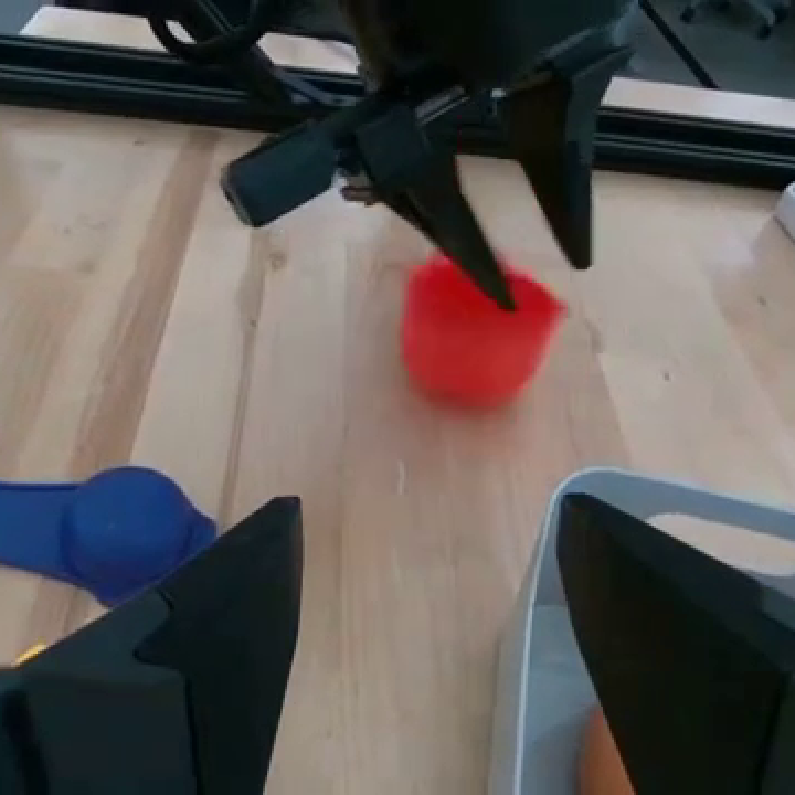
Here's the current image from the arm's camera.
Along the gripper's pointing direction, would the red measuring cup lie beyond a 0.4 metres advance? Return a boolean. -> false
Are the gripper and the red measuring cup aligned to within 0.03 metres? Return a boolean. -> false
